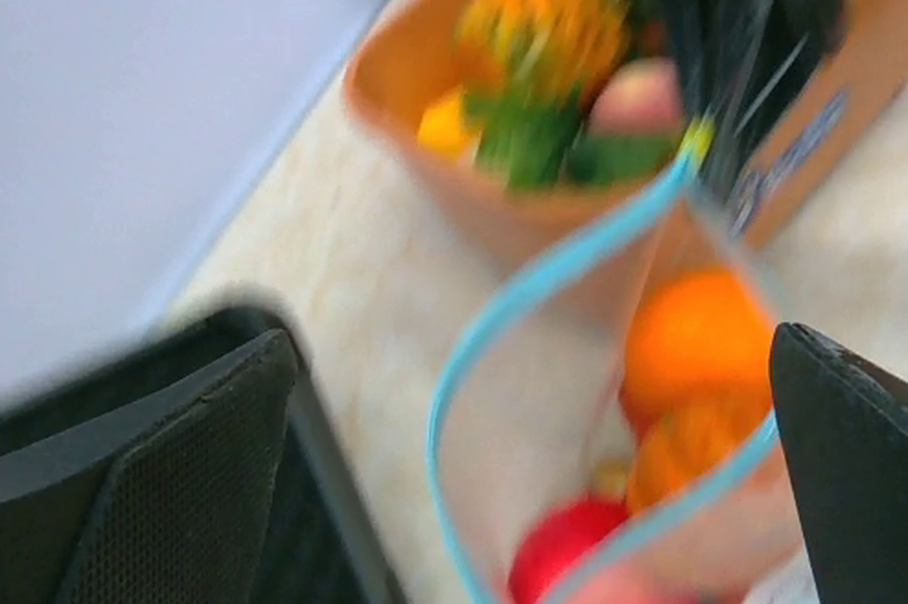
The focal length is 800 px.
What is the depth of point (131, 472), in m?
0.09
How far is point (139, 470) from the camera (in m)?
0.09
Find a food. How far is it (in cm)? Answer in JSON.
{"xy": [698, 433], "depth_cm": 28.6}
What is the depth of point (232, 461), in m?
0.12
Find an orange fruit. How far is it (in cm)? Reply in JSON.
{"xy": [698, 341], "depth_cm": 33.0}
